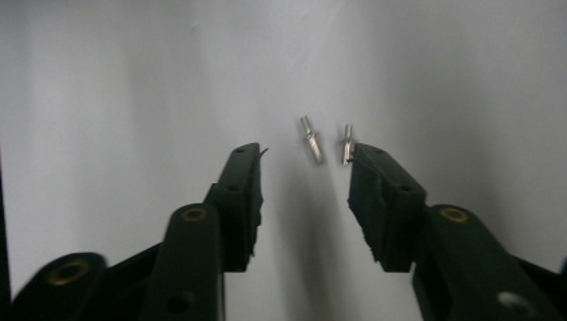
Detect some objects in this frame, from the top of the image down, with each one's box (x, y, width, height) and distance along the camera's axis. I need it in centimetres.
1. small silver metal pin: [301, 116, 23, 49]; 13.5 cm
2. small silver metal pin: [342, 124, 14, 42]; 13.3 cm

